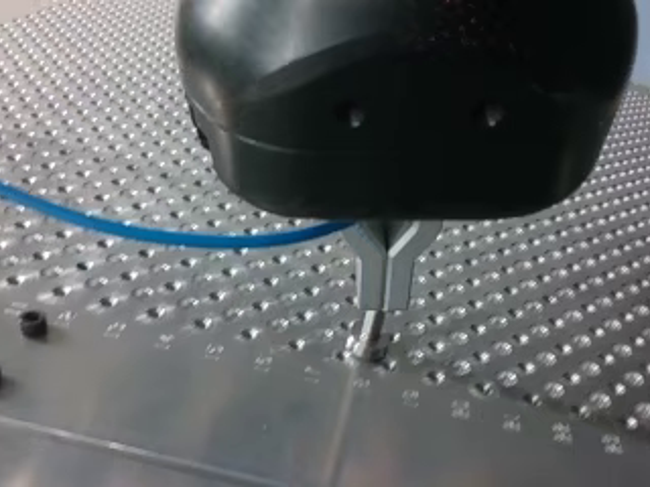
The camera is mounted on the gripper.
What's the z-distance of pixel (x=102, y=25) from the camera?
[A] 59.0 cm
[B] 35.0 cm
A
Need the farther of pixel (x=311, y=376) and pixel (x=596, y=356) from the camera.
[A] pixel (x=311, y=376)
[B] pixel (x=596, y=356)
B
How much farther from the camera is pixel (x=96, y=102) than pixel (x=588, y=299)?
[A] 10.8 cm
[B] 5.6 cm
A
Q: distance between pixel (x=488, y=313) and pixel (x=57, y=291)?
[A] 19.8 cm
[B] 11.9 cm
A
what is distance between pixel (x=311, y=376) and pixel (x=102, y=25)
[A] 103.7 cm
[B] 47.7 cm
B
